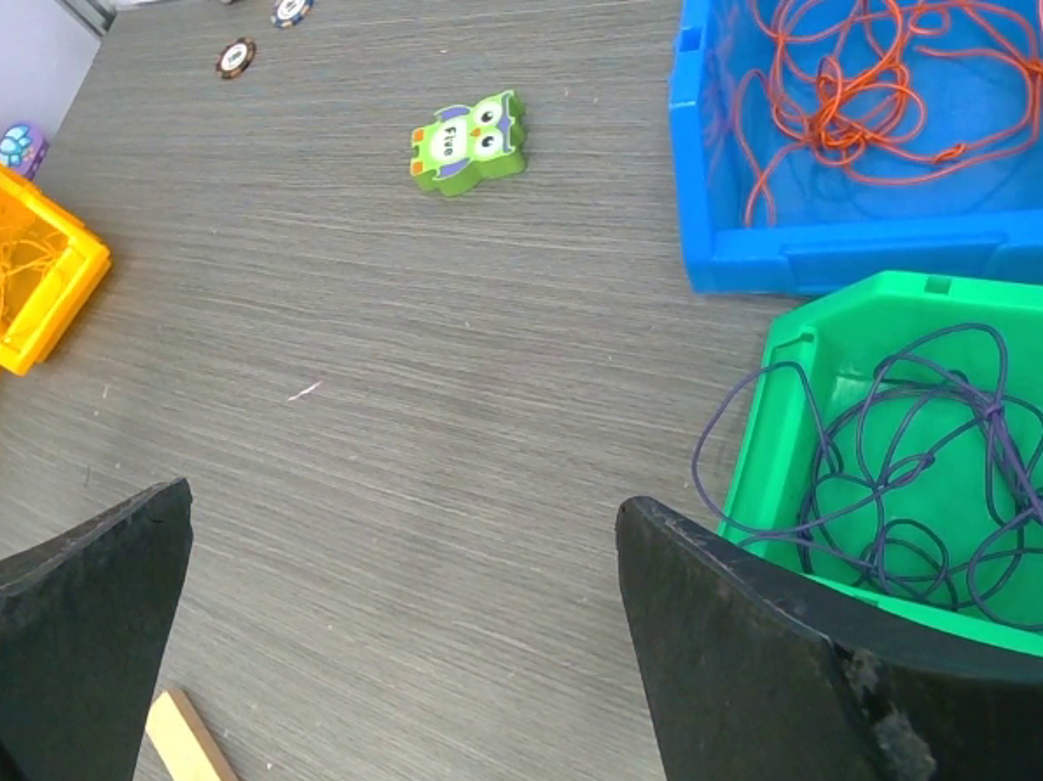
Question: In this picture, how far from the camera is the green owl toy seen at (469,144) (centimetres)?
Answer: About 45.3 cm from the camera.

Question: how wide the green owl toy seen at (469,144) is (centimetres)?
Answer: Best guess: 7.0 cm.

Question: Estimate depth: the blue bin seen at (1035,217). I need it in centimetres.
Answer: Its depth is about 26.9 cm.

